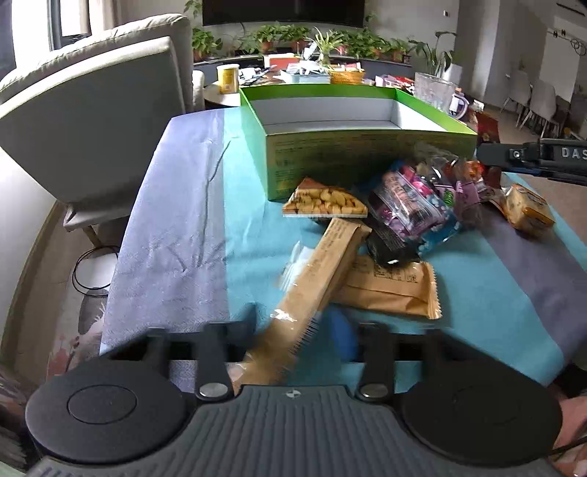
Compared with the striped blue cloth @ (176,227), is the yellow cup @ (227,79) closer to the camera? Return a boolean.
False

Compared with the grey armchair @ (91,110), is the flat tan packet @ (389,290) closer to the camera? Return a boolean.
True

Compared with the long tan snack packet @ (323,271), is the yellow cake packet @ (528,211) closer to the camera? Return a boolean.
False

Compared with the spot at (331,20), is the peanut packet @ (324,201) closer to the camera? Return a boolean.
True

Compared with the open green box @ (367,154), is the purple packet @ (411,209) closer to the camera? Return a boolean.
True

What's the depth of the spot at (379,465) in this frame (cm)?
3.6 cm.

